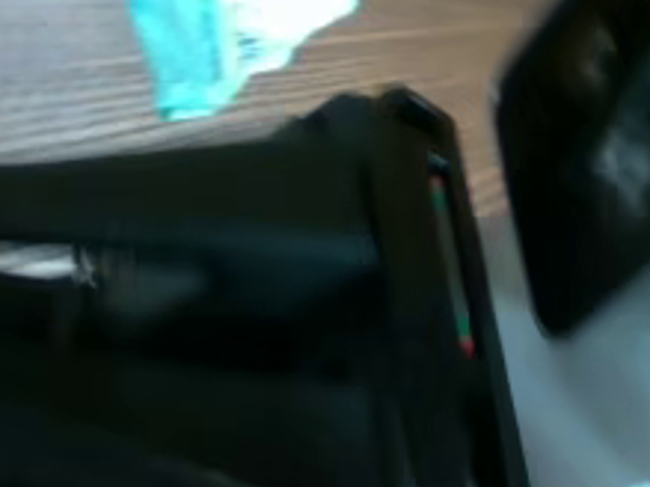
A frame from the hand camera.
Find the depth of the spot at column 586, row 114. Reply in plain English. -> The camera is separated from the spot at column 586, row 114 by 12.5 cm.
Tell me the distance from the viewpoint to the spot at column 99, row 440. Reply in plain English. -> The distance from the camera to the spot at column 99, row 440 is 10.3 cm.
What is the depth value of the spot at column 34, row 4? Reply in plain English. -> In camera coordinates, the spot at column 34, row 4 has a depth of 33.4 cm.
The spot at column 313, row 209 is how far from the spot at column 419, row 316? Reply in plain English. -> The segment joining the spot at column 419, row 316 and the spot at column 313, row 209 has a length of 2.0 cm.
